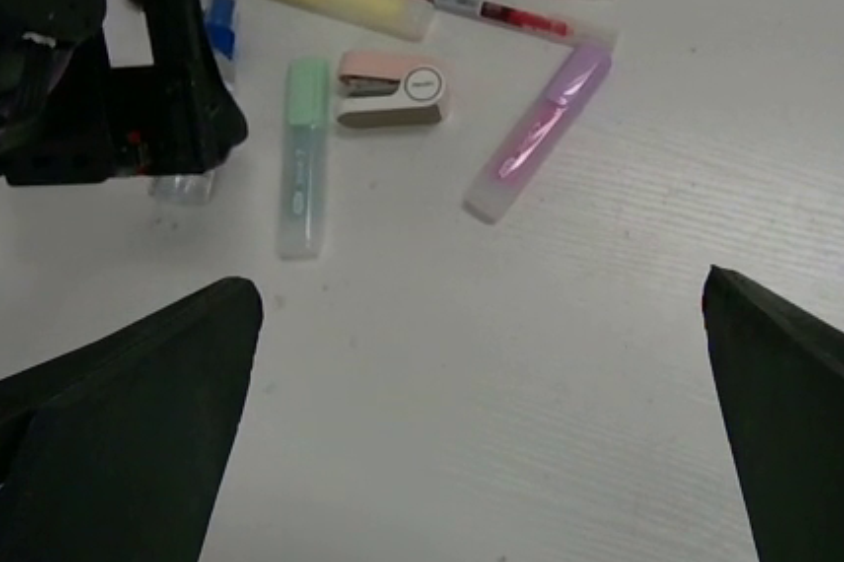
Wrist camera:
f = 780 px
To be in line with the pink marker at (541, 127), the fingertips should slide 2.6 cm to the right.
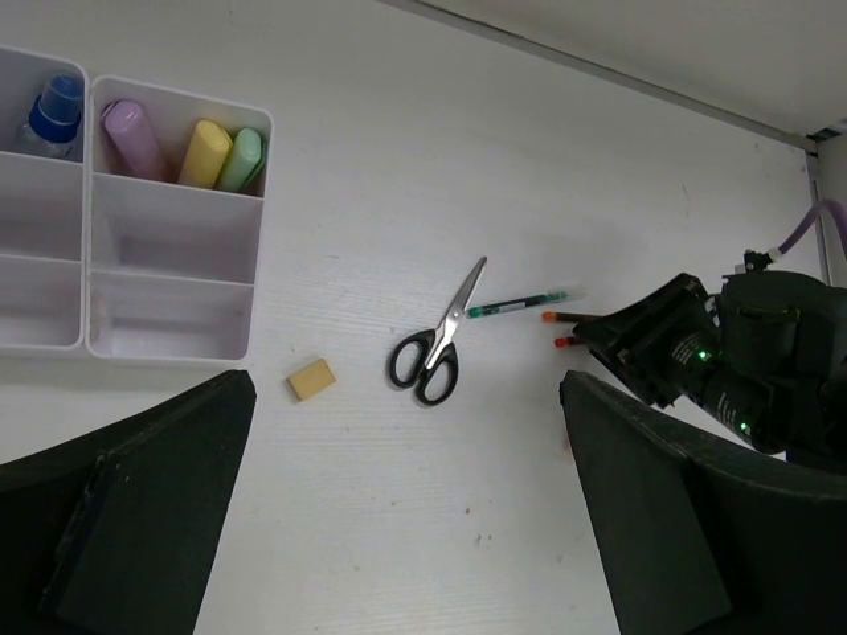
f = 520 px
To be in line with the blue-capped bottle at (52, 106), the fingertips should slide 19.8 cm to the left.
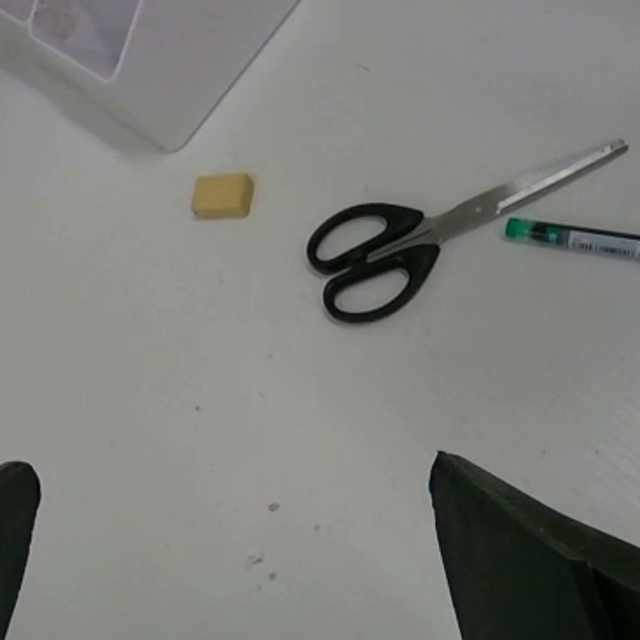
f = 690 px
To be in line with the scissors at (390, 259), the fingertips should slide 7.2 cm to the right.
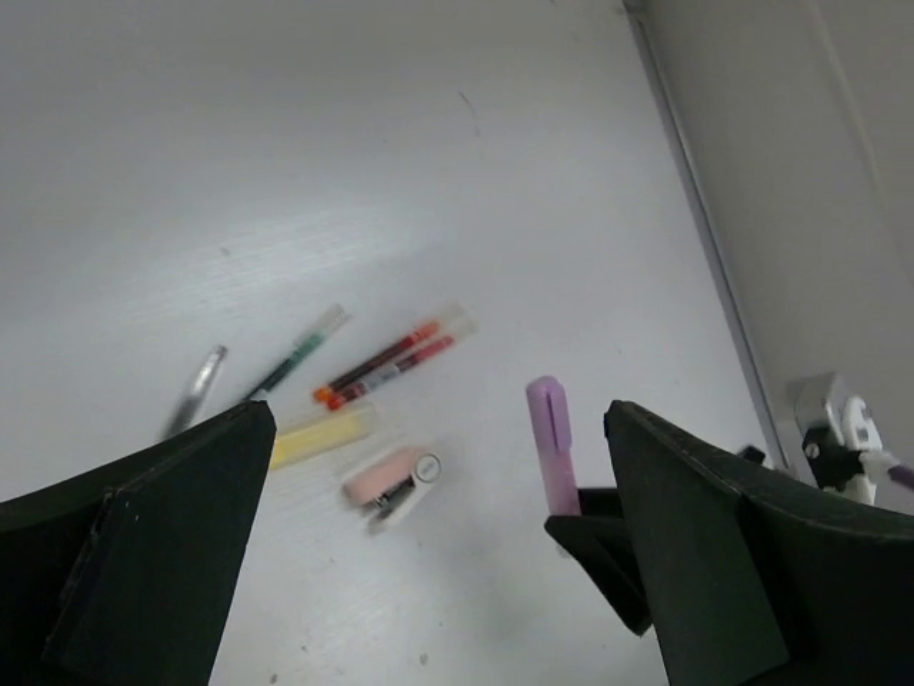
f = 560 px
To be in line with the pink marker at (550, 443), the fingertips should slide 6.1 cm to the right.
